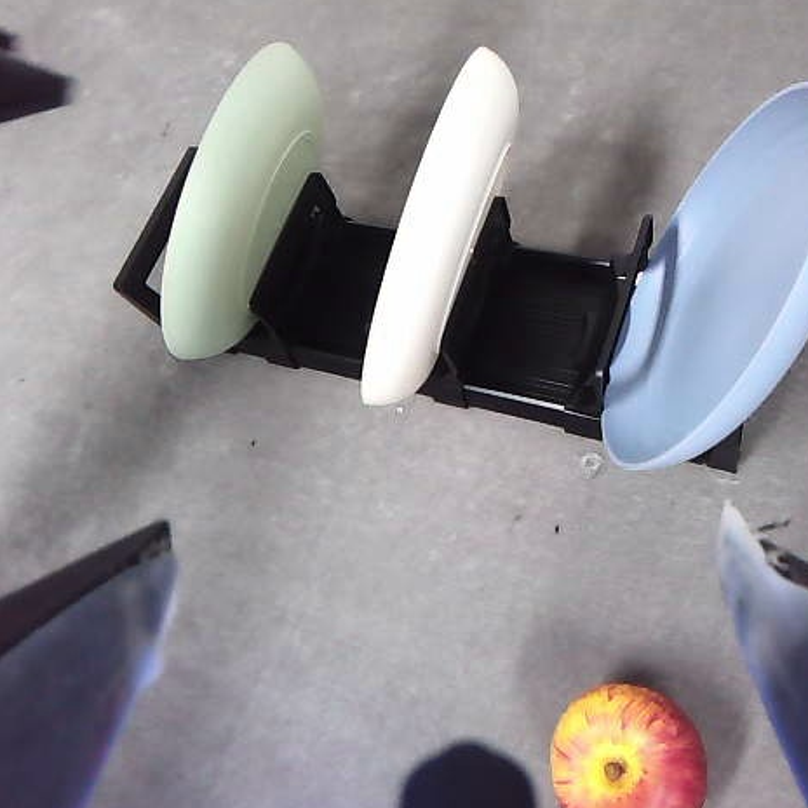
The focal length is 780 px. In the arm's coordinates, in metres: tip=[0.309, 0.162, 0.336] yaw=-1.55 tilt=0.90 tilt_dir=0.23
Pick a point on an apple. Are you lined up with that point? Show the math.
Apple: pixel (629, 751)
Spot straight below the gripper: (589, 719)
Offset right in the picture ≈ 0.017 m
Offset up in the picture ≈ -0.013 m
Picture right, in the arm's axes = (cos(yaw), sin(yaw)) = (cos(-1.55), sin(-1.55)) = (0.021, -1.000)
Picture up, in the arm's axes = (-sin(yaw), cos(yaw)) = (1.000, 0.021)
Move = offset right · picture right + offset up · picture up = 0.017 · (0.021, -1.000) + (-0.013) · (1.000, 0.021) = (-0.013, -0.017) m
Goal = tip + move = (0.309, 0.162) + (-0.013, -0.017) = (0.296, 0.145) m
Distance to move = √((-0.013)² + (-0.017)²) = 0.021 m
Lined up (within 0.02 m)? 0.021 ≥ 0.02, so no
